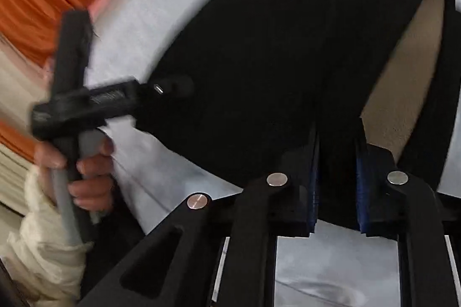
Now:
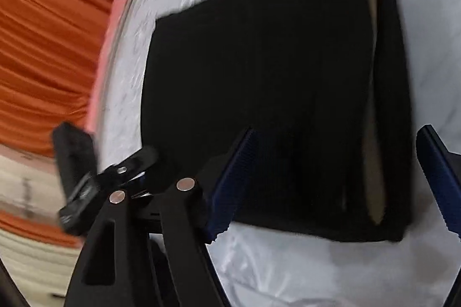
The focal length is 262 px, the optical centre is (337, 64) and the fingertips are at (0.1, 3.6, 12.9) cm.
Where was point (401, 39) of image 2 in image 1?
[460, 80]
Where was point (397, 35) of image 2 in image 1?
[458, 76]
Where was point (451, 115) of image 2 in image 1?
out of view
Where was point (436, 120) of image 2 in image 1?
out of view
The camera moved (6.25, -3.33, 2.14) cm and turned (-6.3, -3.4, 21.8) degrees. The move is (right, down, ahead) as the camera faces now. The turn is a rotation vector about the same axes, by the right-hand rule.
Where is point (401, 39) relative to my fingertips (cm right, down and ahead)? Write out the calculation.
Match in image 1: (460, 80)
Lens distortion: too large to triangulate
Estimated depth ≈ 15.5 cm
Right of the camera = (x − centre x) × depth / focal length = (401 − 337) × 15.5 / 262 = 3.8 cm
Down from the camera = (y − centre y) × depth / focal length = (39 − 64) × 15.5 / 262 = -1.5 cm
From the fingertips = (right, down, depth) − fingertips = (3.8, -1.5, 15.5) − (0.1, 3.6, 12.9) = (3.7, -5.1, 2.6) cm
Between the fingers? no
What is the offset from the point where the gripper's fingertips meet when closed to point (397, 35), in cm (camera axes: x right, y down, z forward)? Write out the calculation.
Match in image 1: (458, 76)
Lens distortion: too large to triangulate
Estimated depth ≈ 15.4 cm
Right of the camera = (x − centre x) × depth / focal length = (397 − 337) × 15.4 / 262 = 3.5 cm
Down from the camera = (y − centre y) × depth / focal length = (35 − 64) × 15.4 / 262 = -1.7 cm
From the fingertips = (right, down, depth) − fingertips = (3.5, -1.7, 15.4) − (0.1, 3.6, 12.9) = (3.4, -5.3, 2.5) cm
Between the fingers? no
